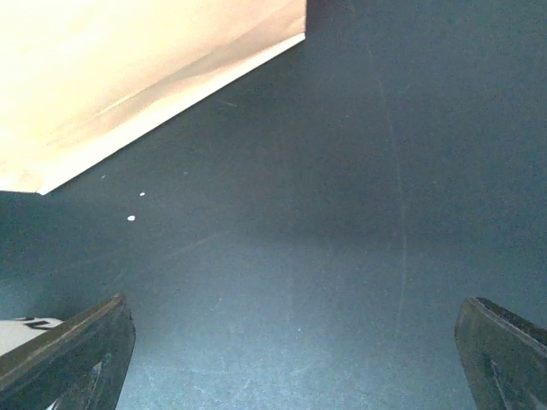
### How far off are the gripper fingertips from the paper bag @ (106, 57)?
around 0.130 metres

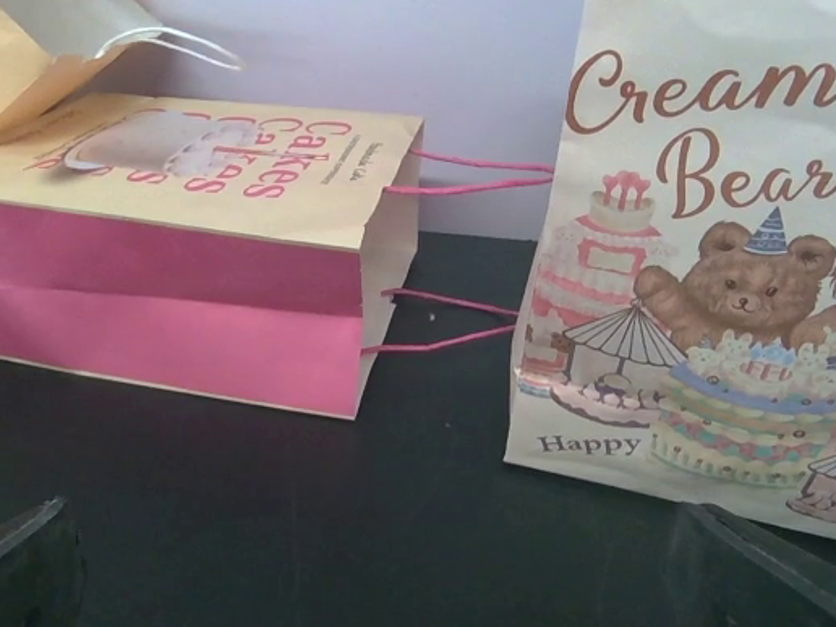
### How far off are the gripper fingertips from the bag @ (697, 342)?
around 0.203 metres

